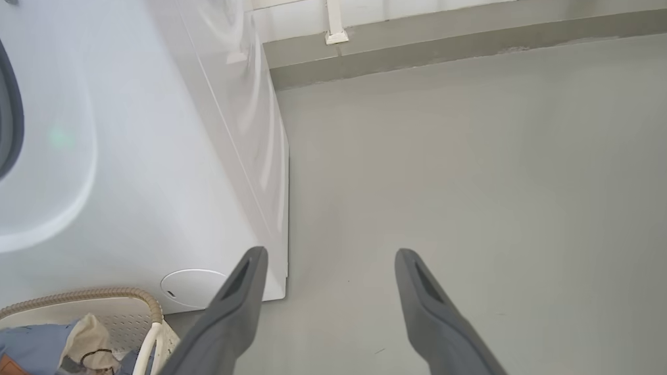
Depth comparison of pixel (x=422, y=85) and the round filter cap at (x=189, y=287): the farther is pixel (x=422, y=85).
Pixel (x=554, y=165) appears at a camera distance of 610 mm.
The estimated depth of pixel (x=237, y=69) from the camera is 384 mm.
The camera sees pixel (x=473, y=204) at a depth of 569 mm.
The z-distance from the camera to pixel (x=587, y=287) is 436 mm.
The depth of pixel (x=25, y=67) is 228 mm.
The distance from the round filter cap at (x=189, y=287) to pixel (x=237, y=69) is 285 mm.
